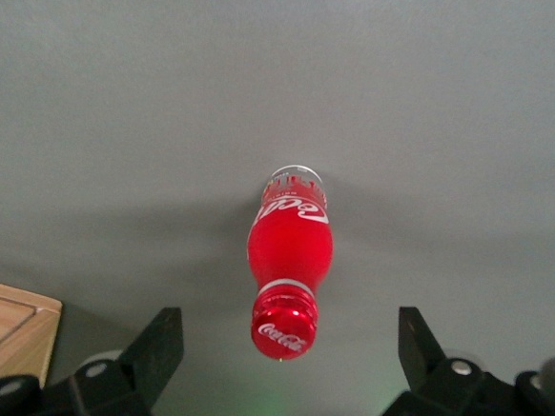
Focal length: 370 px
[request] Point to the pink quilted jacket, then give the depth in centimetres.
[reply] no pink quilted jacket visible
